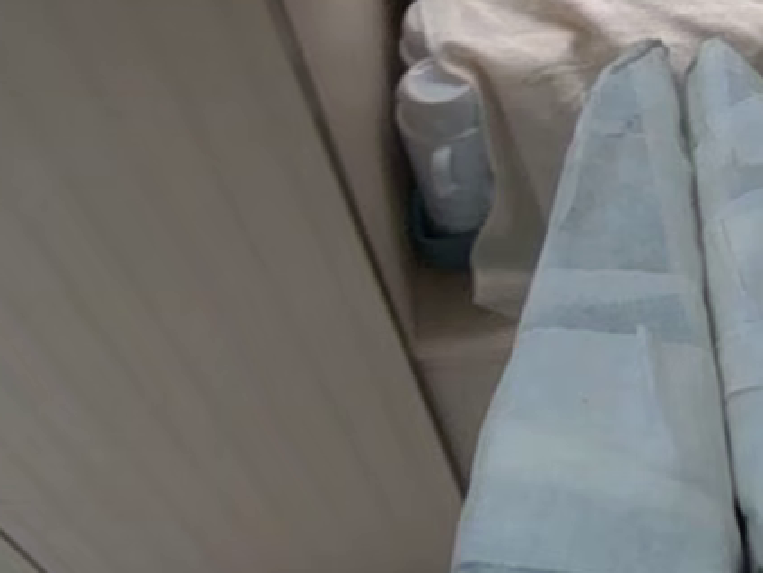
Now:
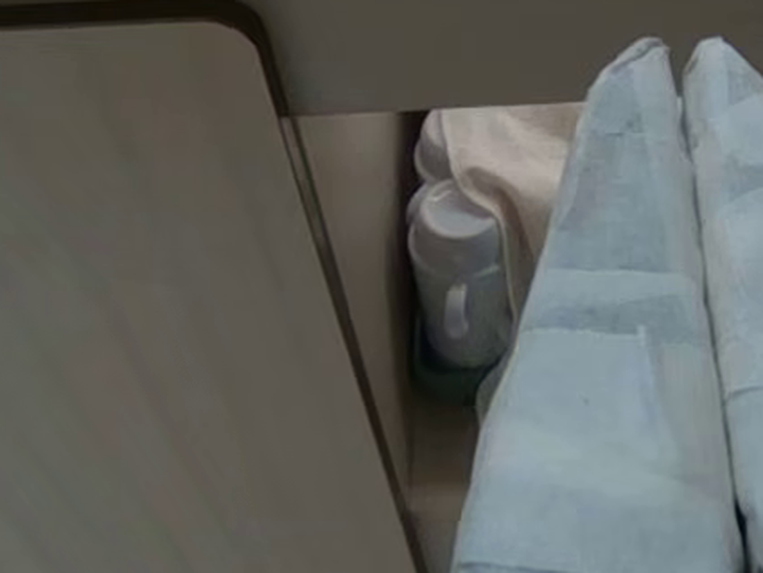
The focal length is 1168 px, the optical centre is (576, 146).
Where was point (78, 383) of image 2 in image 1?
[113, 234]
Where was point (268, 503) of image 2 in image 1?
[290, 350]
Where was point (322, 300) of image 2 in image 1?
[310, 134]
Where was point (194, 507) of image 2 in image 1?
[226, 358]
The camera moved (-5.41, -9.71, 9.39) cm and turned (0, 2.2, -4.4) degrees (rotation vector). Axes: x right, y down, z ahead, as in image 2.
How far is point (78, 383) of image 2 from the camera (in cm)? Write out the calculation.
Same point in image 1: (113, 234)
Lens distortion: small
With the camera's turn undone = (113, 234) rotated by (0, -2.2, 4.4) degrees = (55, 197)
Disparity in y = 197 - 383 = -186 px
Pixels from centre = 197 - 146 = 51 px
Depth = (focal length * move down - pixels from centre * move ahead) / disparity = (1168 * (-9.71) - 51 * 9.39) / (-186) = (-11341.28 - 478.89) / (-186) = -11820.17 / (-186) = 63.5 cm
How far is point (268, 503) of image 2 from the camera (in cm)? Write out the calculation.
Same point in image 1: (290, 350)
Lens distortion: small
With the camera's turn undone = (290, 350) rotated by (0, -2.2, 4.4) degrees = (227, 328)
Disparity in y = 328 - 503 = -175 px
Pixels from centre = 328 - 146 = 182 px
Depth = (focal length * move down - pixels from centre * move ahead) / disparity = (1168 * (-9.71) - 182 * 9.39) / (-175) = (-11341.28 - 1708.98) / (-175) = -13050.26 / (-175) = 74.6 cm
